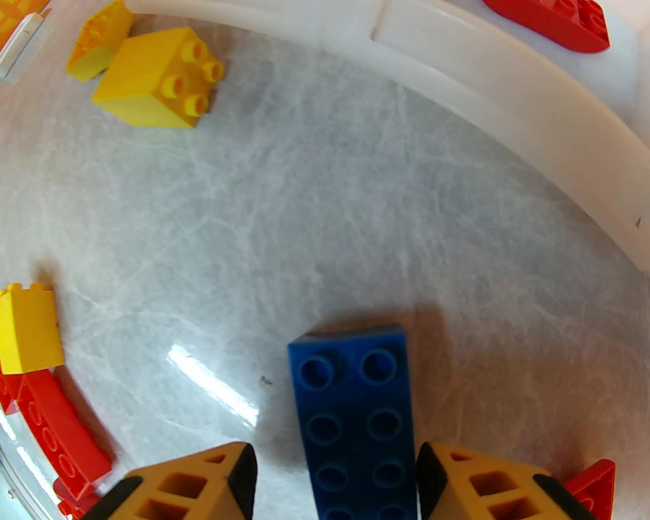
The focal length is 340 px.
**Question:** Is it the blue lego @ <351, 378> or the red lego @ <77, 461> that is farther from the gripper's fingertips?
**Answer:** red lego

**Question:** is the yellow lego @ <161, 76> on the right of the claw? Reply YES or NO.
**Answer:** NO

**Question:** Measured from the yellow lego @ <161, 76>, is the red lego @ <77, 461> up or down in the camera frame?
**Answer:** down

